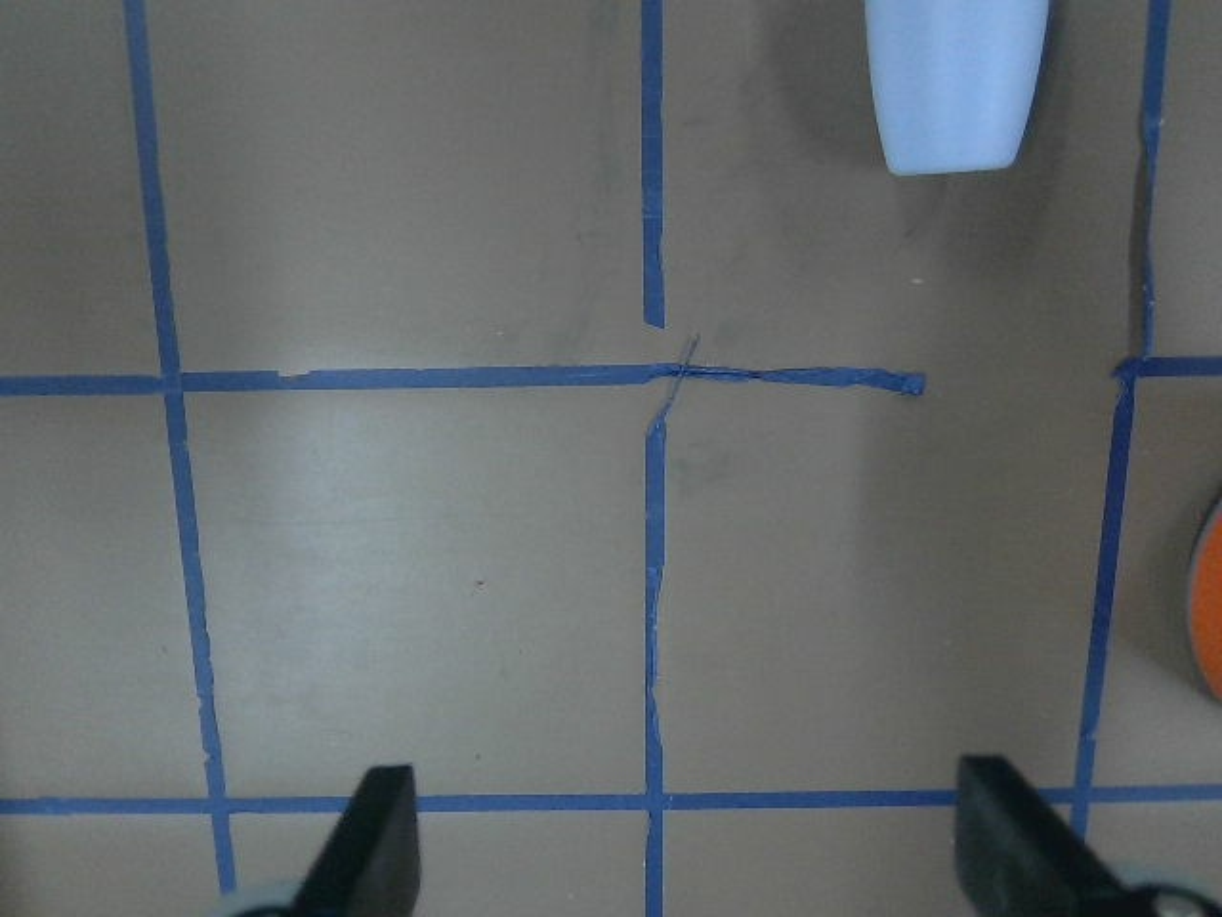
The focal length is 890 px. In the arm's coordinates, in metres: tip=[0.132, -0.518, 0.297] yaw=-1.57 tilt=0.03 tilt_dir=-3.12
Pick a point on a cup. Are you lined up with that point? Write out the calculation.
Cup: at (957, 86)
Going straight down, the gripper lands at: (642, 493)
Offset right in the picture ≈ 0.130 m
Offset up in the picture ≈ 0.179 m
Picture right, in the arm's axes = (cos(yaw), sin(yaw)) = (cos(-1.57), sin(-1.57)) = (0.001, -1.000)
Picture up, in the arm's axes = (-sin(yaw), cos(yaw)) = (1.000, 0.001)
Move = offset right * picture right + offset up * picture up = 0.130 * (0.001, -1.000) + 0.179 * (1.000, 0.001) = (0.179, -0.130) m
Target = tip + move = (0.132, -0.518) + (0.179, -0.130) = (0.311, -0.648) m
Distance to move = sqrt(0.179^2 + (-0.130)^2) = 0.221 m
Lined up (within 0.02 m)? 0.221 >= 0.02, so no
